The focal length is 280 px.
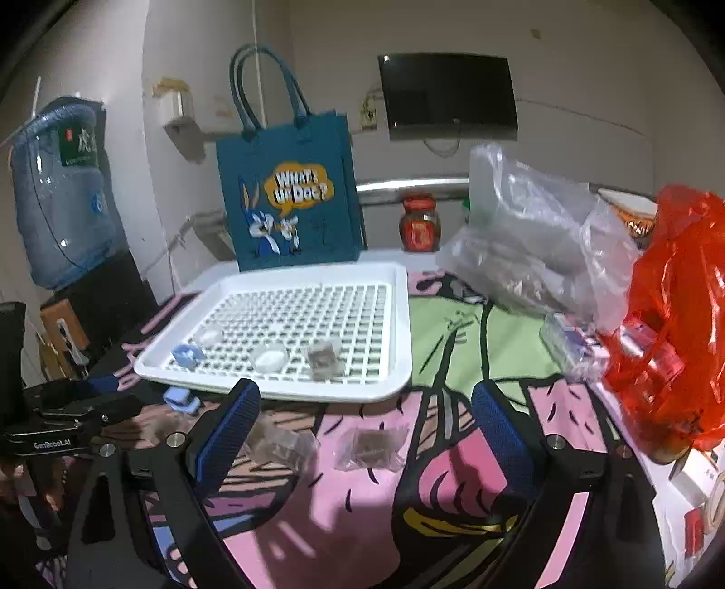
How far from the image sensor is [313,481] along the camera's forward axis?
0.550 feet

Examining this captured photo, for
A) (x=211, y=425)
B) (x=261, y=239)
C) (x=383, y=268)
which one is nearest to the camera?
(x=211, y=425)

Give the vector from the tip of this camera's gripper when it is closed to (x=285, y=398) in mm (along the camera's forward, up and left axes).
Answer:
(74, -37, 63)

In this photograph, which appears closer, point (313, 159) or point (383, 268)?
point (383, 268)

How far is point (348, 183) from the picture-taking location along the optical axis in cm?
46.5

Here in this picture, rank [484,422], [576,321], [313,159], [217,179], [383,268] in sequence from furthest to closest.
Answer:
[217,179], [313,159], [383,268], [576,321], [484,422]

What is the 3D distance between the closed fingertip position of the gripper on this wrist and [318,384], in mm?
89

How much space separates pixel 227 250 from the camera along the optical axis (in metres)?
0.764

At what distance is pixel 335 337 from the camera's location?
0.985 ft

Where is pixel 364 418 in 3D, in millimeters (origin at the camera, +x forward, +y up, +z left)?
(216, -94, 0)

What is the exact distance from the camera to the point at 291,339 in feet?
1.009

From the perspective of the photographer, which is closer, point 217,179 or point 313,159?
point 313,159

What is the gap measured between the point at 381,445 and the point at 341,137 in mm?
466

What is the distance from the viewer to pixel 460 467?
6.41 inches

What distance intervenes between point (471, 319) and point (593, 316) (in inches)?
5.84

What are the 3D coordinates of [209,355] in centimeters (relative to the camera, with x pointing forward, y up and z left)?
(29.2, -6.1, 18.6)

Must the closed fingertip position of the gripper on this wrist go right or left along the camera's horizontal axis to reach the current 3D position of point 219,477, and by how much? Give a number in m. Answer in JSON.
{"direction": "left", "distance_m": 0.047}

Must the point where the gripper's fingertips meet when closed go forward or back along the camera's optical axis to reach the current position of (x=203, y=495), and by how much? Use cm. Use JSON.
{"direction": "back", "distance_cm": 7.3}

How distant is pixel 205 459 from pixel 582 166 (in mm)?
2098

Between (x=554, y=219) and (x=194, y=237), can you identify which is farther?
(x=194, y=237)

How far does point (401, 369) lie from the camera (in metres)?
0.215

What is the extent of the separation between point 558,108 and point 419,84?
906 millimetres

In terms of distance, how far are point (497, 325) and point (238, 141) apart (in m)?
0.543

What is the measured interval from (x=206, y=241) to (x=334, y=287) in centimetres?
48.2

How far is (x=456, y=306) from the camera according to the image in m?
0.345

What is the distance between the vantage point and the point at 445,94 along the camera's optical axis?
1152 mm

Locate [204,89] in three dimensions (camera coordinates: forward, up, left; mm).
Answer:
(533, 632, 473)
